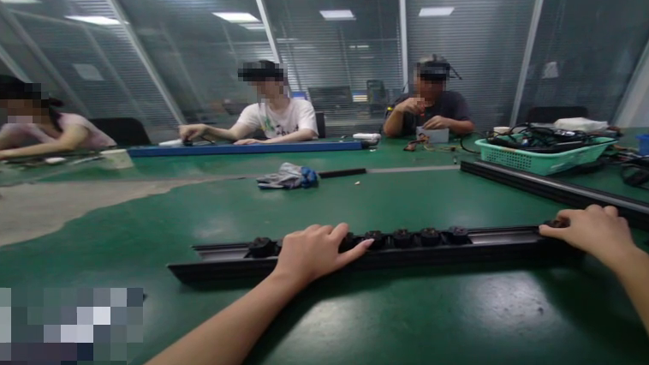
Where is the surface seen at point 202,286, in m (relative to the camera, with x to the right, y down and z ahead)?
(-0.181, 0.214, 0.452)

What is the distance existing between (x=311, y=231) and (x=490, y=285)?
0.275 metres

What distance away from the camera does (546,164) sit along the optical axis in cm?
65.2

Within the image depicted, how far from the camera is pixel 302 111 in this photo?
1.887 meters

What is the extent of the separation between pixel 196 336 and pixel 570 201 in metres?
0.713

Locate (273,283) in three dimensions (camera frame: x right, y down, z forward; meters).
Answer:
(-0.062, 0.161, 0.334)

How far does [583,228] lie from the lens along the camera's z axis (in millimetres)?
254

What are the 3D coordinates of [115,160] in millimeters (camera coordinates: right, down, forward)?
(-785, -91, 1391)

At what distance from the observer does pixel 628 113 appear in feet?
6.909

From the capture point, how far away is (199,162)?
5.072 feet

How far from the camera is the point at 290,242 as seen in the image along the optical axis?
382mm

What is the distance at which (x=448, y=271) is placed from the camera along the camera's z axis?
0.335m

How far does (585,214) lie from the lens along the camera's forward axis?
26.7cm

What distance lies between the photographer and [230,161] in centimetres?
153.5

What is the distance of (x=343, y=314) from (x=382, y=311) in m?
0.050
